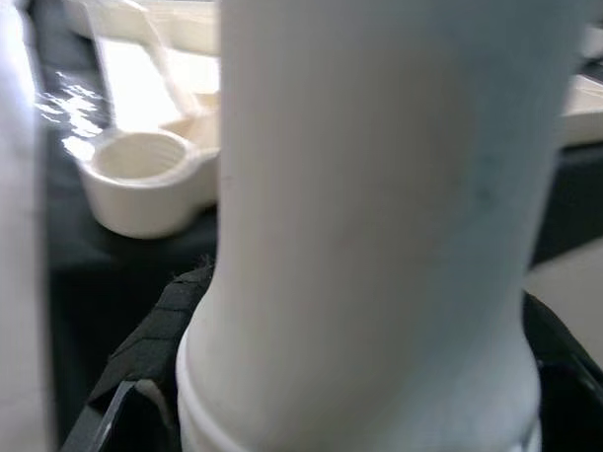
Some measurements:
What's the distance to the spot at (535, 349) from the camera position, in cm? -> Roughly 6.7 centimetres.
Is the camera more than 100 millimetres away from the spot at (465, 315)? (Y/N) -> N
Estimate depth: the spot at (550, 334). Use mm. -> It's 68 millimetres away.
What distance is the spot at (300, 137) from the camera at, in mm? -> 63 millimetres from the camera.
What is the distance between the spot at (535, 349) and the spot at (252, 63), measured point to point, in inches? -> Approximately 2.8 inches.
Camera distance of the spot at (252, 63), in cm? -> 7.6 centimetres, roughly.
